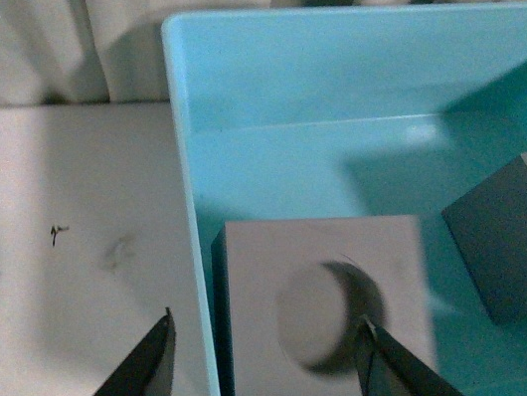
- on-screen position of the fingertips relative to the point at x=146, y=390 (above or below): above
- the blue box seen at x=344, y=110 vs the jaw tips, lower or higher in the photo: higher
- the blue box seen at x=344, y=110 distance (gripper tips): 10.5 inches
